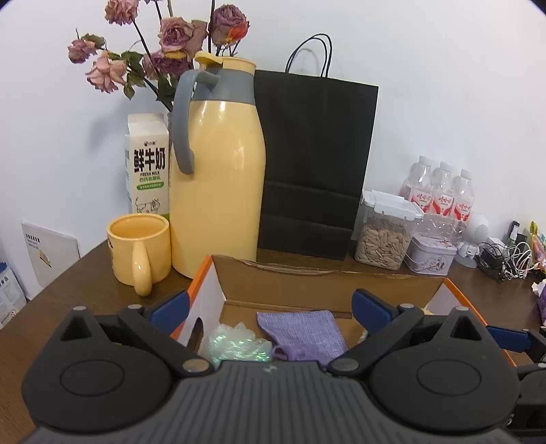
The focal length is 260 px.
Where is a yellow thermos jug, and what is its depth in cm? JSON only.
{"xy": [218, 171], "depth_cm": 30.4}
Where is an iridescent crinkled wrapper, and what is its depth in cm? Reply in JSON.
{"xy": [235, 345], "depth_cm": 19.8}
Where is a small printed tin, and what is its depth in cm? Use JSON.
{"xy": [432, 254], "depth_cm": 43.4}
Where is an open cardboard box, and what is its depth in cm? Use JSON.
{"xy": [328, 283], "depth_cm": 30.1}
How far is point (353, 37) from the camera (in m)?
0.413
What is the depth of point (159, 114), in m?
0.403
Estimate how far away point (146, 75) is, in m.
0.374
